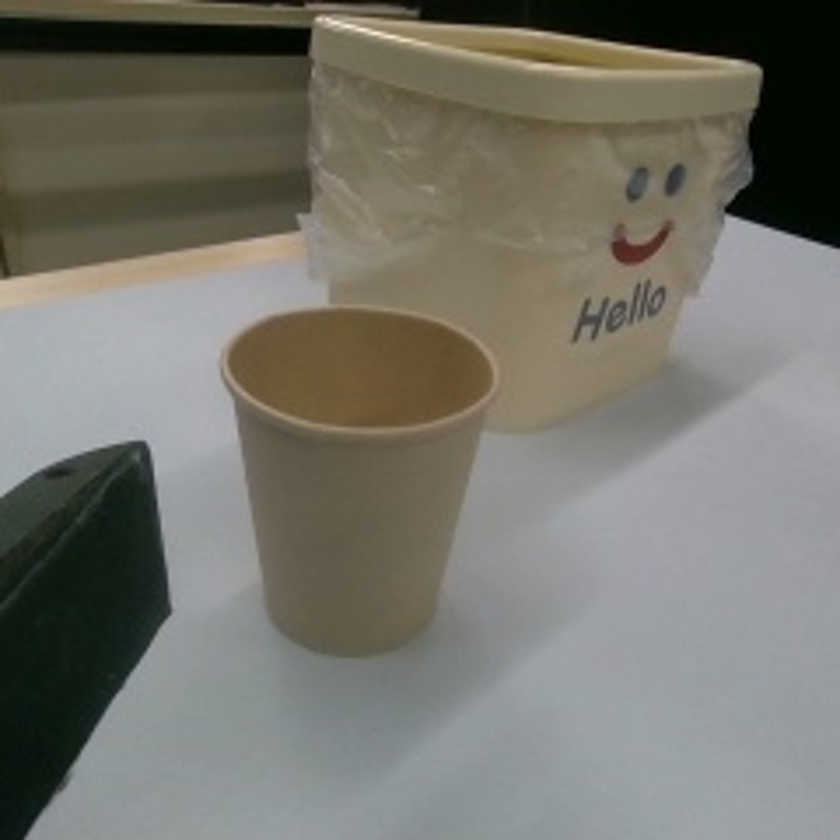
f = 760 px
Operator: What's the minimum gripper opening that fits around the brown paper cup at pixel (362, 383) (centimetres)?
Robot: 5.5 centimetres
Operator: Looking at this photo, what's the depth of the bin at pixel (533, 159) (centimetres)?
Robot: 26.5 centimetres
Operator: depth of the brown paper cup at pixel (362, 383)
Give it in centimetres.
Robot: 24.0 centimetres
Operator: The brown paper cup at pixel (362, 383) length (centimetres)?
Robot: 10.1 centimetres
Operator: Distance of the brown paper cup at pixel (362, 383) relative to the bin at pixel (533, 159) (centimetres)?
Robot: 10.1 centimetres
